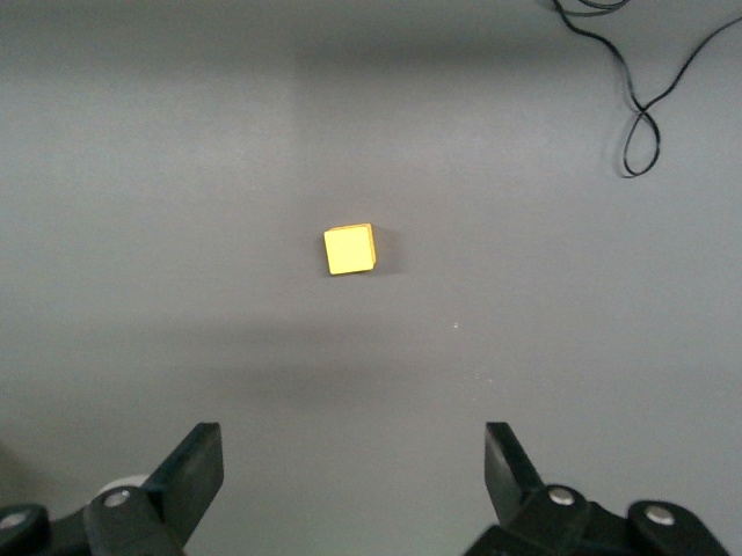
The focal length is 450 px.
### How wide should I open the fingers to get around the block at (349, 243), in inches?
Somewhere near 2 inches.

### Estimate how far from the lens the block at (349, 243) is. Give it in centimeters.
Close to 52 centimeters.

